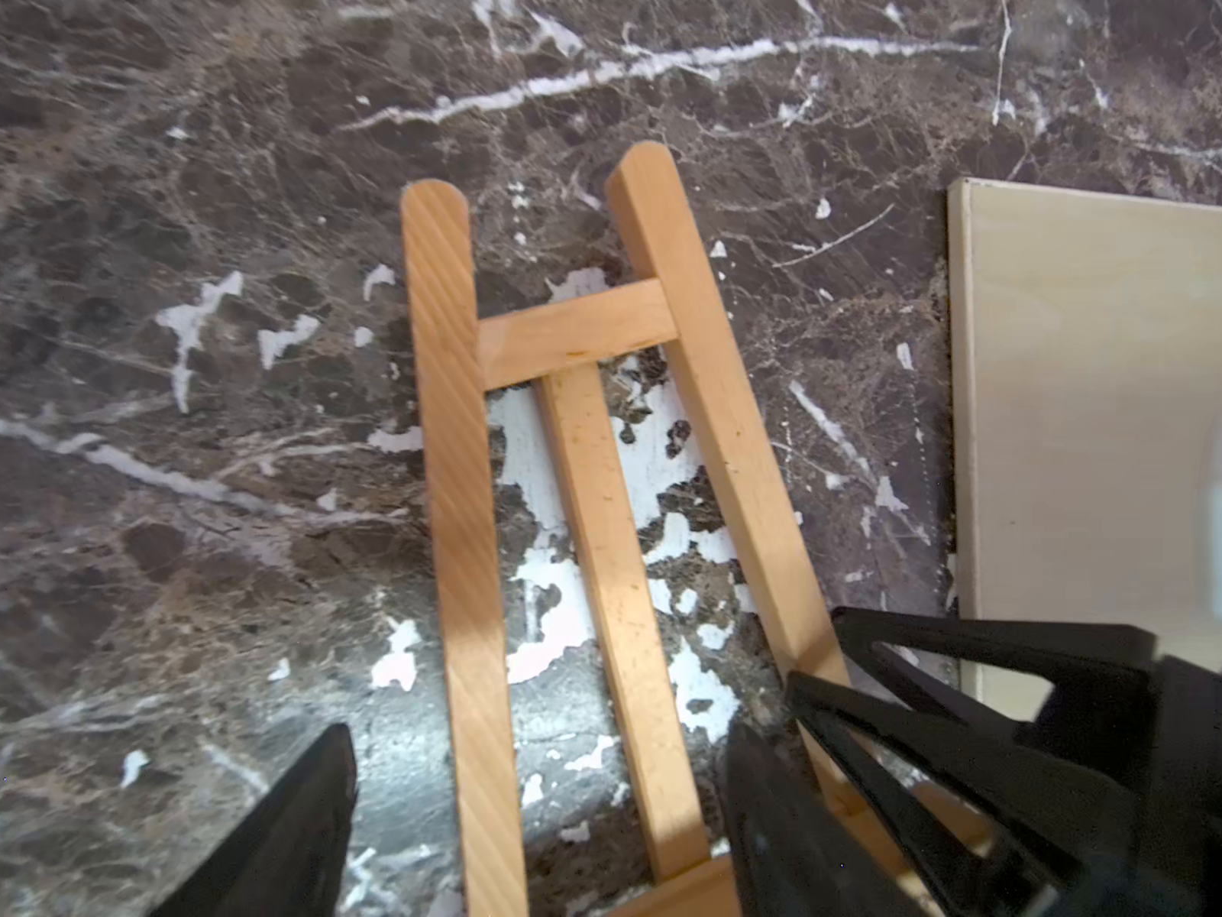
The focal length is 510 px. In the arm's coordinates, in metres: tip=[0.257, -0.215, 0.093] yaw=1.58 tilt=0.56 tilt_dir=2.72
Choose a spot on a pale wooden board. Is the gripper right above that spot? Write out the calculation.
Pale wooden board: pixel (434, 208)
Going straight down, the gripper lands at: (487, 646)
Offset right in the image ~ -0.016 m
Offset up in the image ~ 0.117 m
Image right, in the arm's axes = (cos(yaw), sin(yaw)) = (cos(1.58), sin(1.58)) = (-0.009, 1.000)
Image up, in the arm's axes = (-sin(yaw), cos(yaw)) = (-1.000, -0.009)
Move = offset right * image right + offset up * image up = -0.016 * (-0.009, 1.000) + 0.117 * (-1.000, -0.009) = (-0.117, -0.017) m
Goal = tip + move = (0.257, -0.215) + (-0.117, -0.017) = (0.140, -0.232) m
Length of the move = sqrt((-0.117)**2 + (-0.017)**2) = 0.118 m
Lined up (within 0.02 m)? 0.118 >= 0.02, so no
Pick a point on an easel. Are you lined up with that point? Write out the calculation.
Easel: pixel (546, 341)
Going straight down, the gripper lands at: (487, 646)
Offset right in the image ~ 0.017 m
Offset up in the image ~ 0.084 m
Image right, in the arm's axes = (cos(yaw), sin(yaw)) = (cos(1.58), sin(1.58)) = (-0.009, 1.000)
Image up, in the arm's axes = (-sin(yaw), cos(yaw)) = (-1.000, -0.009)
Move = offset right * image right + offset up * image up = 0.017 * (-0.009, 1.000) + 0.084 * (-1.000, -0.009) = (-0.084, 0.016) m
Goal = tip + move = (0.257, -0.215) + (-0.084, 0.016) = (0.173, -0.199) m
Length of the move = sqrt((-0.084)**2 + 0.016**2) = 0.086 m
Lined up (within 0.02 m)? 0.086 >= 0.02, so no
